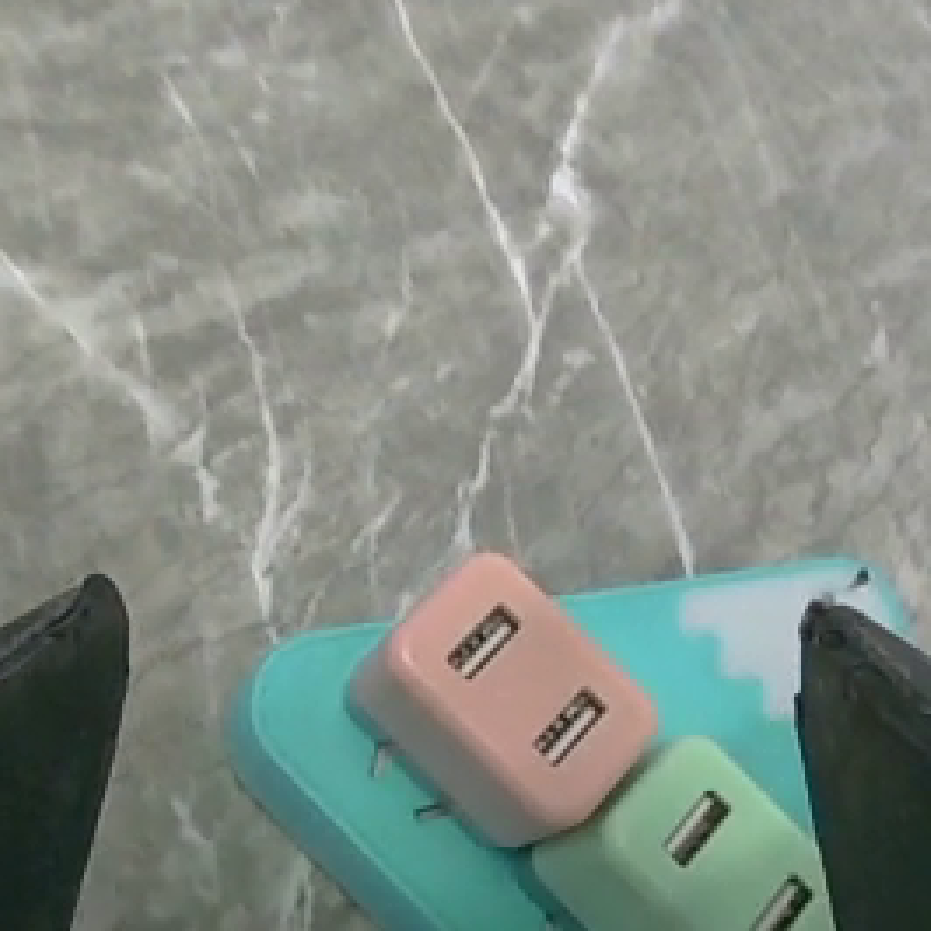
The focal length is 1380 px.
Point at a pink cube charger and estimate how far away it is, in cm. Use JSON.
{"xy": [491, 691], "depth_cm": 20.2}
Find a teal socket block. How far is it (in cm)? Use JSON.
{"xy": [694, 876], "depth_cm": 20.1}
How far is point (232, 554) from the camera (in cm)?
28.2
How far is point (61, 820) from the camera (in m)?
0.130
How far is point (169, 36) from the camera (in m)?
0.343
